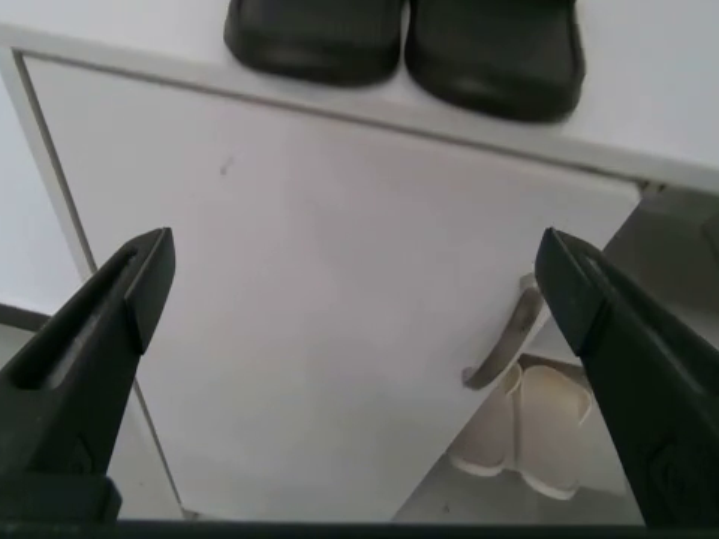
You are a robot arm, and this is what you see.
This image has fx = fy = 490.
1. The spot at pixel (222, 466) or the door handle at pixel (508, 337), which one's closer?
It's the door handle at pixel (508, 337).
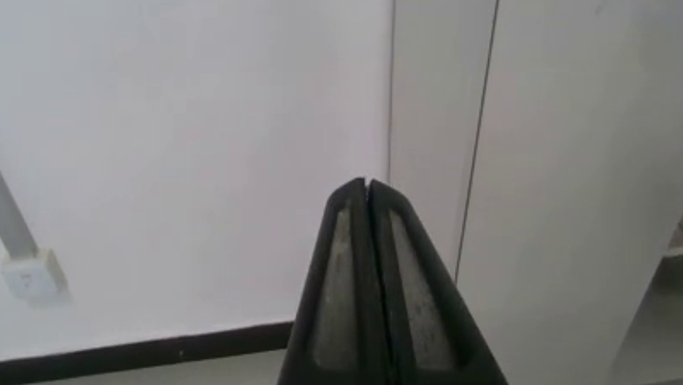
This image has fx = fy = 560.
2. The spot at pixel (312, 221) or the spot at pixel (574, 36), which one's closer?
It's the spot at pixel (574, 36).
